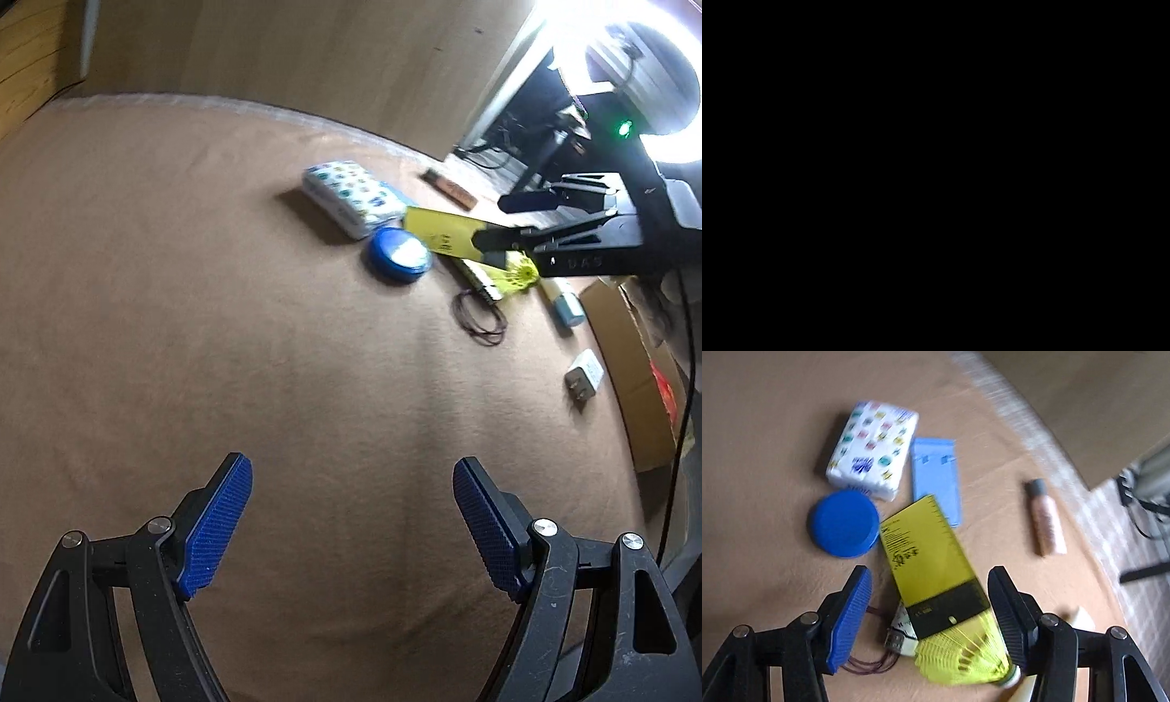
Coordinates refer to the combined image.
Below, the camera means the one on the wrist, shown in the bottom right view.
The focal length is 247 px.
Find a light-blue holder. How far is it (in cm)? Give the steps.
Location: (935, 478)
Edges: (910, 483), (959, 482)
Span in pixels = √((959 - 910)² + (483 - 482)²) = 49 px
Actual span ≈ 4.1 cm
Depth = focal length · actual span / span in pixels = 247 · 4.1 / 49 = 20.7 cm
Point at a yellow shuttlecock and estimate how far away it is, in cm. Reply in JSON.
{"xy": [963, 657], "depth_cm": 15.1}
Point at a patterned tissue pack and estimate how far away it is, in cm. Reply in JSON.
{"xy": [873, 448], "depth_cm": 17.4}
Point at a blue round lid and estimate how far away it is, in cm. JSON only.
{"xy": [843, 524], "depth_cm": 16.7}
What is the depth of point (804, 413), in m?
0.205
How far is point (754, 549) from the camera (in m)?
0.158
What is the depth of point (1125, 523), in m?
0.245
